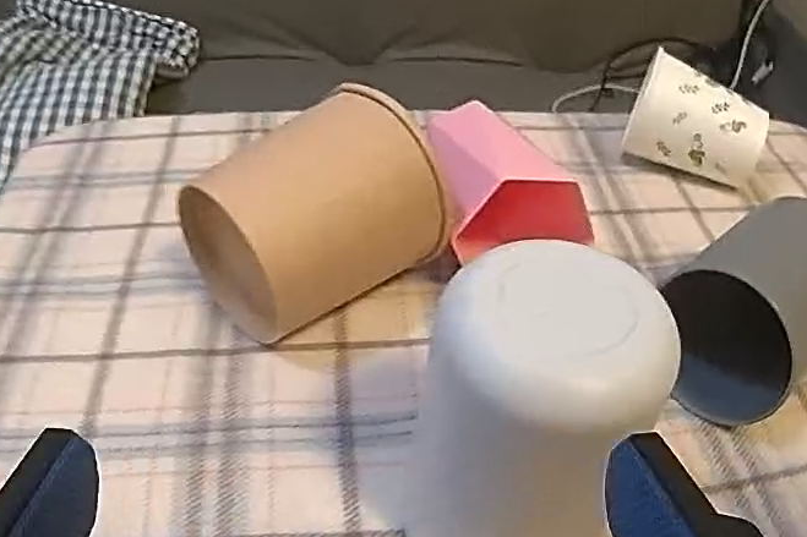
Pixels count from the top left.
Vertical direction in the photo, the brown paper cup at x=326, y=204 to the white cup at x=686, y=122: up.
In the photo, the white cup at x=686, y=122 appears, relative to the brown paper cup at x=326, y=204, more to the right.
